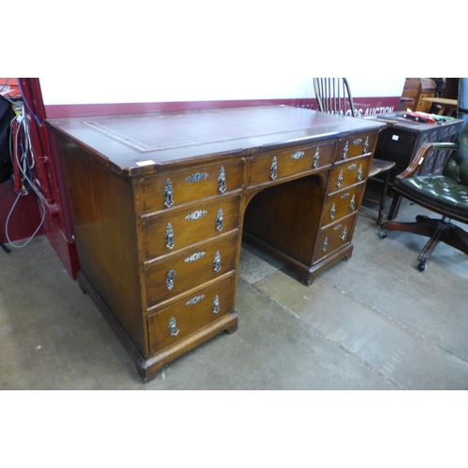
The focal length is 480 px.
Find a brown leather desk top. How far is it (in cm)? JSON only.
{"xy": [198, 134], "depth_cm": 195.6}
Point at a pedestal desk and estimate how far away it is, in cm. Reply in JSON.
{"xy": [205, 210], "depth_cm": 182.1}
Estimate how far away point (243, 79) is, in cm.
265.6
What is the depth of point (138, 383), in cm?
199.6
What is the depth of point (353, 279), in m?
2.738
